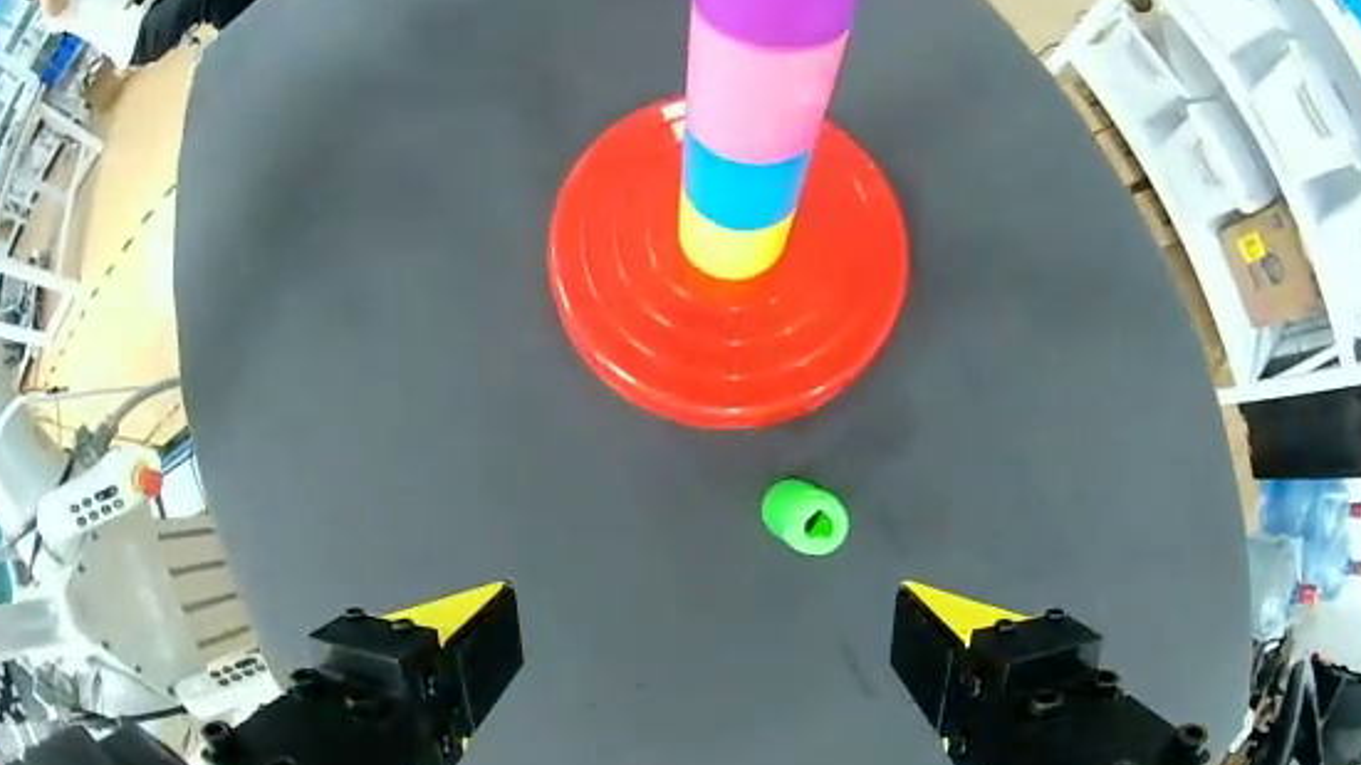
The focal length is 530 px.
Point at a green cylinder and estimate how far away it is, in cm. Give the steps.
Pixel: (807, 513)
Opposite edges: (784, 544), (824, 490)
Size in the image = sqrt((824 - 784)^2 + (544 - 490)^2) = 67 px
Real size: about 2.4 cm
Distance from the camera = focal length * real size / size in the image = 530 * 2.4 / 67 = 19.0 cm
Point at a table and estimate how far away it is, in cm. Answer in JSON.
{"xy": [360, 328], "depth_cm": 23.4}
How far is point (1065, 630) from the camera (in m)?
0.07
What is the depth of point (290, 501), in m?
0.22
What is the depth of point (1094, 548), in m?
0.24
